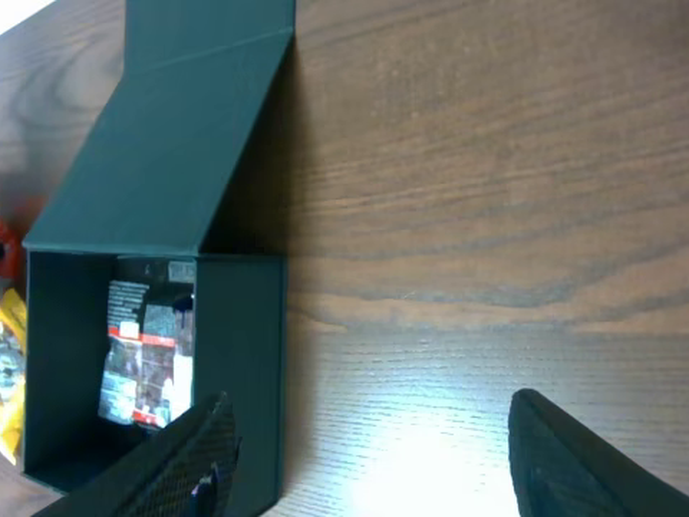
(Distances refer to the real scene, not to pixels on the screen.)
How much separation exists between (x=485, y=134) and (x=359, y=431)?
0.204 meters

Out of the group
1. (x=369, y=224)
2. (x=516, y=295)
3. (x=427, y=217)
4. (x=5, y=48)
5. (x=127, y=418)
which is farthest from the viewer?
(x=5, y=48)

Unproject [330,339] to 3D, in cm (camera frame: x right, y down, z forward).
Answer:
(-0.9, 5.6, 32.1)

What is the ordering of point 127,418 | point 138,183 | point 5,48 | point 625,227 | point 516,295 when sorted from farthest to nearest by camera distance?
1. point 5,48
2. point 127,418
3. point 138,183
4. point 516,295
5. point 625,227

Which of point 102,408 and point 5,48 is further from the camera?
point 5,48

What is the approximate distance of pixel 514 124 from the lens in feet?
0.840

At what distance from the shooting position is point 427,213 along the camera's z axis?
28.4cm

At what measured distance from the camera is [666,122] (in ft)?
0.713

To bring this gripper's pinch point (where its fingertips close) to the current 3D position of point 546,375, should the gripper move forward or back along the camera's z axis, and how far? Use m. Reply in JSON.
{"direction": "forward", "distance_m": 0.152}

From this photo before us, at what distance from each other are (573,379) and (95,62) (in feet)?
1.661

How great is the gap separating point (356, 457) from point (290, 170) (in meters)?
0.204

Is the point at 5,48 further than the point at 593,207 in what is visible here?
Yes

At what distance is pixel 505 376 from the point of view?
0.258 m

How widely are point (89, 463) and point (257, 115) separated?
12.18 inches

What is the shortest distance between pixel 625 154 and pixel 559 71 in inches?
2.26

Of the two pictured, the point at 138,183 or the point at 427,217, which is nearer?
the point at 427,217

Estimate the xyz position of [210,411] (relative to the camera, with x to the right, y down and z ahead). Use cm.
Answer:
(-2.4, 2.7, 8.4)

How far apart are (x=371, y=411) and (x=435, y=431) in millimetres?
45

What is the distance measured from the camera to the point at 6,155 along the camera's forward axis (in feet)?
1.863

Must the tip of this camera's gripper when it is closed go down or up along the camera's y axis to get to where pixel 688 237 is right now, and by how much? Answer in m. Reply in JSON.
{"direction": "up", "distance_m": 0.044}

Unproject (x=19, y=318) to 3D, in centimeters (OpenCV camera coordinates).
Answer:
(-34.3, 6.3, 50.6)

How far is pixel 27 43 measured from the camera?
0.543 meters

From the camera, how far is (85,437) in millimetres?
421

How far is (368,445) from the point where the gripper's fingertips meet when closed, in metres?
0.228

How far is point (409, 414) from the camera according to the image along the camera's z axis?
0.289 meters

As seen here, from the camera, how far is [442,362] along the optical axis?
0.911 feet

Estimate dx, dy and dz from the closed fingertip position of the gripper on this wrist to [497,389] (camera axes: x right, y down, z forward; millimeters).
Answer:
(83, 40, 166)
